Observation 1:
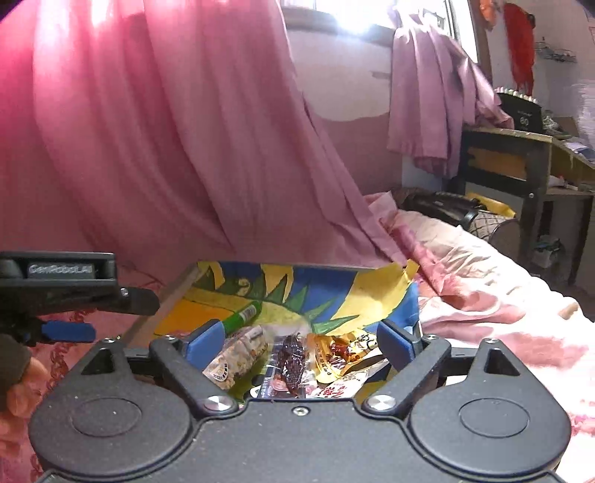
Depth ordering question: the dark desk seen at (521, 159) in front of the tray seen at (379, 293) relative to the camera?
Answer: no
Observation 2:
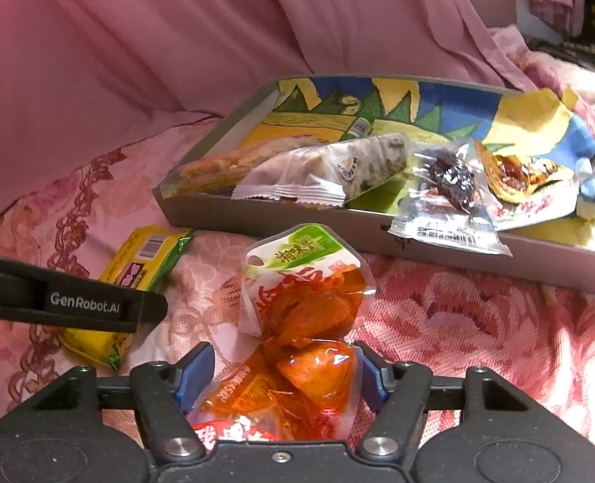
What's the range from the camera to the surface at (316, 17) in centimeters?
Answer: 43.2
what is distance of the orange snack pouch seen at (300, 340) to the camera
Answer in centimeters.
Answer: 11.8
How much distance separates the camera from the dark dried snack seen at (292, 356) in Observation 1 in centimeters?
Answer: 24.9
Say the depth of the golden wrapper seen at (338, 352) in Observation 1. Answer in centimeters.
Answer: 28.2
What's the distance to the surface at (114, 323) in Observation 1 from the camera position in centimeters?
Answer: 34.5
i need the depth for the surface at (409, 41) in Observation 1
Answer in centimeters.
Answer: 56.4
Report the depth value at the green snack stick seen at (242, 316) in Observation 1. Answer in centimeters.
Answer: 33.3
